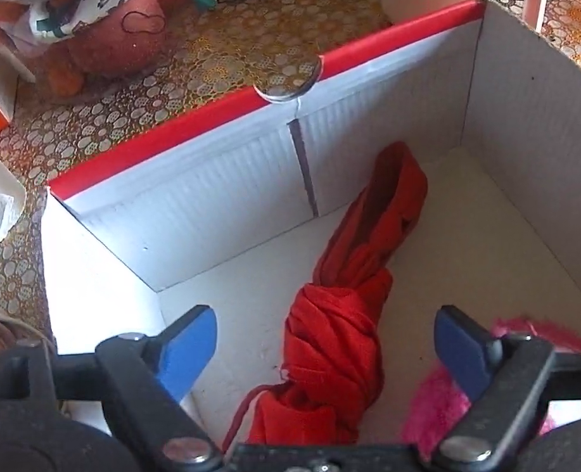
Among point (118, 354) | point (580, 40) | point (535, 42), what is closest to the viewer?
point (118, 354)

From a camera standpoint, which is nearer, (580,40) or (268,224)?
(268,224)

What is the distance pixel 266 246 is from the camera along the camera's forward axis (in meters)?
0.244

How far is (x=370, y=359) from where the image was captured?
17.2cm

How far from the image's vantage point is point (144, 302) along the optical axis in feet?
0.715

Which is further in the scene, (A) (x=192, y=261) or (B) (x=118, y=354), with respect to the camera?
(A) (x=192, y=261)

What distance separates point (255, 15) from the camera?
35.8cm

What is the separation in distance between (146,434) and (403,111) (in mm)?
183

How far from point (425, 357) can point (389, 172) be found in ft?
0.287

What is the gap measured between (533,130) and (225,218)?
0.476 feet

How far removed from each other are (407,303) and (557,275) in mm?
78

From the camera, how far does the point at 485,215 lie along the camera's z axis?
230mm

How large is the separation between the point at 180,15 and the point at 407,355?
300 millimetres

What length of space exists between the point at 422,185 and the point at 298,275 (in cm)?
7.5

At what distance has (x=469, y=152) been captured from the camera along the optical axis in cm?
24.6

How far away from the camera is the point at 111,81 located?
350 millimetres

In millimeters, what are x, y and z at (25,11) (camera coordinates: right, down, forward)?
(-201, -161, 283)

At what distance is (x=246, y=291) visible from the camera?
23.6cm

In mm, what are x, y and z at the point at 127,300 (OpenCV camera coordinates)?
(-72, 29, 198)

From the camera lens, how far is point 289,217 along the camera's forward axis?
235 millimetres

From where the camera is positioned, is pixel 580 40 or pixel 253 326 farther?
pixel 580 40

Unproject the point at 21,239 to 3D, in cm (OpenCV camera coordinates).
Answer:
(-18.7, 0.5, 29.1)

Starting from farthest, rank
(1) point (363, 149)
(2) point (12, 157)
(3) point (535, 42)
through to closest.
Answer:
(2) point (12, 157) → (1) point (363, 149) → (3) point (535, 42)
